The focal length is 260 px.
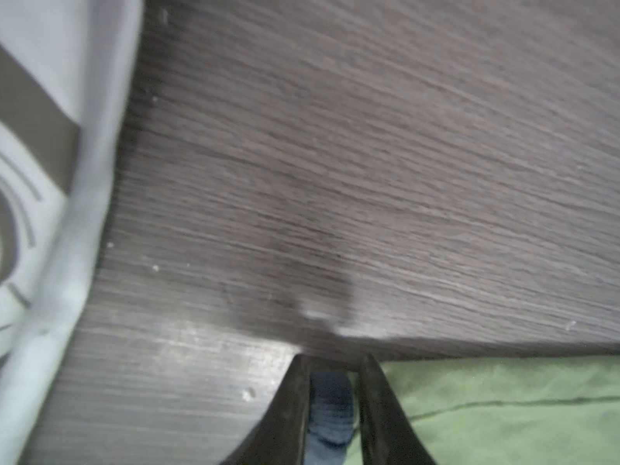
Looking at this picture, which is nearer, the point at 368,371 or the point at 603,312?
the point at 368,371

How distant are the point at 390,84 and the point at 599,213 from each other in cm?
10.8

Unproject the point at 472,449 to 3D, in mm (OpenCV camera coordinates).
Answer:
(74, 92, 115)

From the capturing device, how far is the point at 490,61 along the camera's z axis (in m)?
0.086

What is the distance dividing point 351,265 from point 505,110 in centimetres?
7.9

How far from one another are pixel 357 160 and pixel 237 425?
111 millimetres

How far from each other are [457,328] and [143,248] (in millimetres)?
127

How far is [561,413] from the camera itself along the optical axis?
0.115 m

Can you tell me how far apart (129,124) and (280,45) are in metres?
0.051

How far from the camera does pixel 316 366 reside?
10.9 centimetres

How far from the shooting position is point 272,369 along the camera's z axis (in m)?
0.107

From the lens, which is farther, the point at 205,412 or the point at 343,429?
the point at 205,412

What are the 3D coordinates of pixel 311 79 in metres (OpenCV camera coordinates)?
(0.001, -0.046, 0.083)

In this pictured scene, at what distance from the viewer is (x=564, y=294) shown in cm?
11.2

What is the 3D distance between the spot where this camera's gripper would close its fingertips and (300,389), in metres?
0.022

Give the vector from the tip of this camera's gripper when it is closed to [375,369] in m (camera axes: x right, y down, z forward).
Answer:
(0.016, -0.008, -0.012)

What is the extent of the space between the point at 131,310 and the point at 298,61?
3.82 inches

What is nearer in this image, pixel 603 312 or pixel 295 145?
pixel 295 145

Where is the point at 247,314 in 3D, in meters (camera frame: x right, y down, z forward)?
(-0.023, 0.029, 0.101)

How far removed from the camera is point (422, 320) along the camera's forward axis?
109 mm

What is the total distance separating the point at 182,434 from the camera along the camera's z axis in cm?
11.0

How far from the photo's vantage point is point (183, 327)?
99 millimetres

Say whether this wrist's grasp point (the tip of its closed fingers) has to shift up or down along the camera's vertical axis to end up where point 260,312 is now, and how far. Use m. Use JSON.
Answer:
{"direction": "up", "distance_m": 0.020}

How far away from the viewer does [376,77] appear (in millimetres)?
85

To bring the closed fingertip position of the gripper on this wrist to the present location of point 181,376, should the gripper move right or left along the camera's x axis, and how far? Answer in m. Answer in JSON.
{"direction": "left", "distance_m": 0.054}
